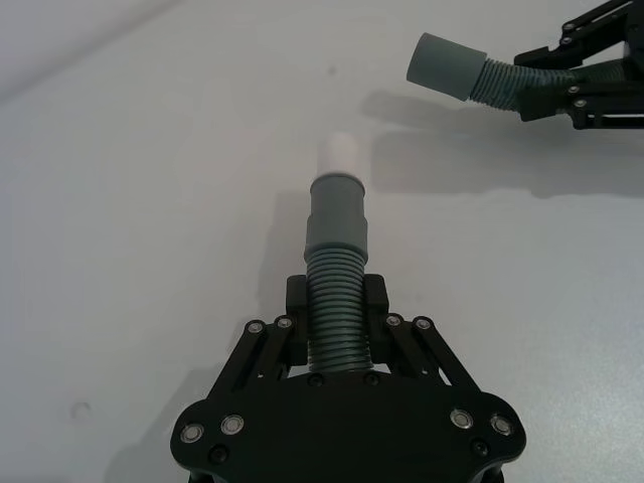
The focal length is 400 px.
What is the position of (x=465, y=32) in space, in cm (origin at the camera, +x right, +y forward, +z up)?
(10.2, 27.7, 14.8)

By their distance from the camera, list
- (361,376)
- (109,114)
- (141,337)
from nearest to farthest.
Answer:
1. (361,376)
2. (141,337)
3. (109,114)

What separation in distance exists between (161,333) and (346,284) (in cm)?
6.7

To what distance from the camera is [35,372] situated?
128 mm

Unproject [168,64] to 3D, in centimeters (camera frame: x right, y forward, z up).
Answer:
(-8.4, 21.5, 9.8)

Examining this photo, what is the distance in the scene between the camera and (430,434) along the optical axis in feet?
0.287

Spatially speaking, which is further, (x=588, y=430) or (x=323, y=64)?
(x=323, y=64)

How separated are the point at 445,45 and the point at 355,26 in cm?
9.1

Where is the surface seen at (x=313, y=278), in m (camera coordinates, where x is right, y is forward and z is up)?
(-0.003, 0.147, -0.013)

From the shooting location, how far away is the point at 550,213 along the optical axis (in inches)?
7.73

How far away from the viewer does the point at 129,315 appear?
13.9 centimetres

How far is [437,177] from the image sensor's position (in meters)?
0.197

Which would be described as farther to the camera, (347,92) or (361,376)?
(347,92)

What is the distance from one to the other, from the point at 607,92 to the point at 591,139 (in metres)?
0.073

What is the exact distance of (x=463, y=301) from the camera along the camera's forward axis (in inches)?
6.37

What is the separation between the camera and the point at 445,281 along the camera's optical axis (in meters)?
0.165

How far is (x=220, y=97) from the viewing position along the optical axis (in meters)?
0.205

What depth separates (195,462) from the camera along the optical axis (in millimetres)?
82

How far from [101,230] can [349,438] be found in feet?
0.408

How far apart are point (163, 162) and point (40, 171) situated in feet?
0.169

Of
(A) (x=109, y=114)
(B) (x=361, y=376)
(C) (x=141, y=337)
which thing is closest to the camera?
(B) (x=361, y=376)

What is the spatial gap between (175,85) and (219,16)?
0.071 metres

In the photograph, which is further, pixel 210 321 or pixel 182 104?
pixel 182 104
